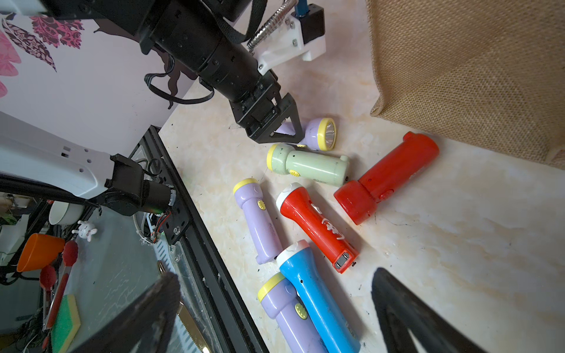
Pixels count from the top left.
<question>Estimate the distance between the camera and point 485,28. Spell it out.</question>
<answer>Six inches.</answer>
<question>At what distance from the camera does point 335,164 appear? Spell it out.</question>
<answer>Ten inches.</answer>
<question>So how far away from us is point 119,75 in this picture? Spell it out.</question>
<answer>Twenty-one inches.</answer>
<question>checking depth order, point 364,334 or point 501,81 nearer the camera?</question>
<answer>Point 501,81.</answer>
